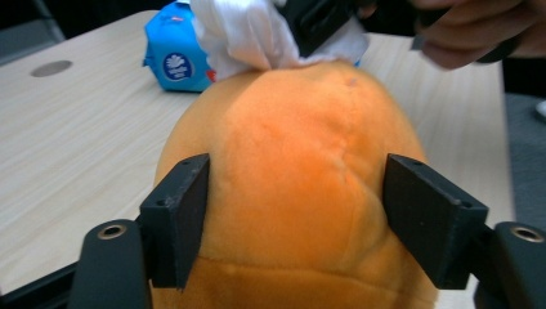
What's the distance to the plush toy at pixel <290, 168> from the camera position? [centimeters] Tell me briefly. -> 7.8 centimetres or so.
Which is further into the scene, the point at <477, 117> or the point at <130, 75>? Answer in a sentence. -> It's the point at <130, 75>.
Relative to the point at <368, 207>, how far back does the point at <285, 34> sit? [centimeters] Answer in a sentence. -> The point at <285, 34> sits 2.7 centimetres further back.
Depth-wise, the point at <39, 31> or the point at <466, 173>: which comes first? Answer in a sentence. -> The point at <466, 173> is nearer the lens.
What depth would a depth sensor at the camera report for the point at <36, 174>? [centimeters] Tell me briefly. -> Close to 22.4 centimetres.
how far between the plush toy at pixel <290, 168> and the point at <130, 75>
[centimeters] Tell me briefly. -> Best guess: 33.8 centimetres.
